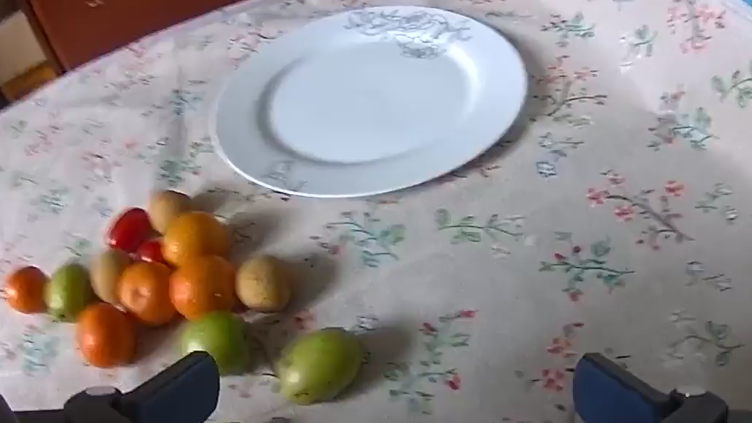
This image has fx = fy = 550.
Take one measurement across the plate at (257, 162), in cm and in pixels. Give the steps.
Physical size ≈ 20.4 cm
Edge pixels: (213, 122), (529, 81)
Apparent size = sqrt((529 - 213)^2 + (122 - 81)^2) = 319 px
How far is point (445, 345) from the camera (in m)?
0.23
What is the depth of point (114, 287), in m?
0.26
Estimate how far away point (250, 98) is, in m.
0.36
